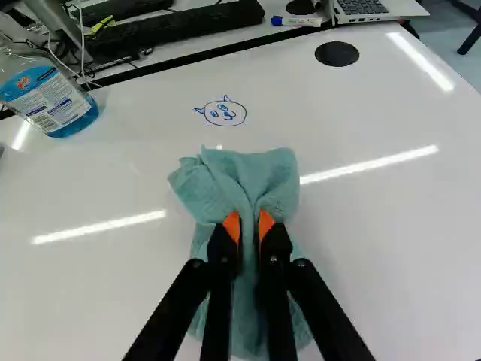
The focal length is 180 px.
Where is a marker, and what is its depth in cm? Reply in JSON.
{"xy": [276, 20], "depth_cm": 42.7}
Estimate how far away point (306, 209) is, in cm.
24.6
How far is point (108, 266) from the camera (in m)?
0.240
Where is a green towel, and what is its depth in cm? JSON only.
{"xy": [216, 183], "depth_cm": 18.5}
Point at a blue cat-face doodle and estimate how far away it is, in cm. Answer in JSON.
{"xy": [224, 113], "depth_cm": 33.9}
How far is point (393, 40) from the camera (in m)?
0.379
